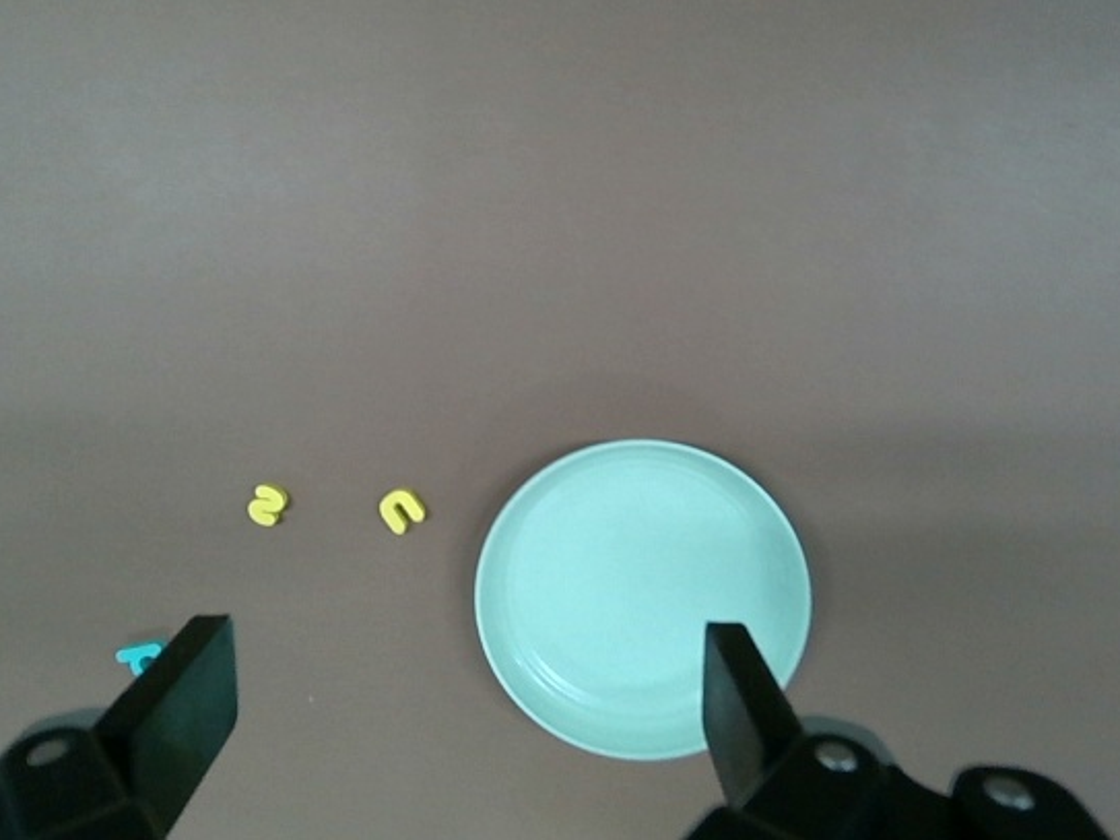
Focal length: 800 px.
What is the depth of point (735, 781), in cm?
12.7
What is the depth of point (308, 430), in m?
0.501
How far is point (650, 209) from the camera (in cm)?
47.3
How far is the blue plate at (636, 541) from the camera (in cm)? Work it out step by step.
Physical span ≈ 19.7 cm
Opposite edges: (512, 695), (767, 495)
Span in pixels = √((767 - 512)² + (695 - 495)²) = 324 px
Distance from the camera = focal length · physical span / span in pixels = 800 · 19.7 / 324 = 48.6 cm
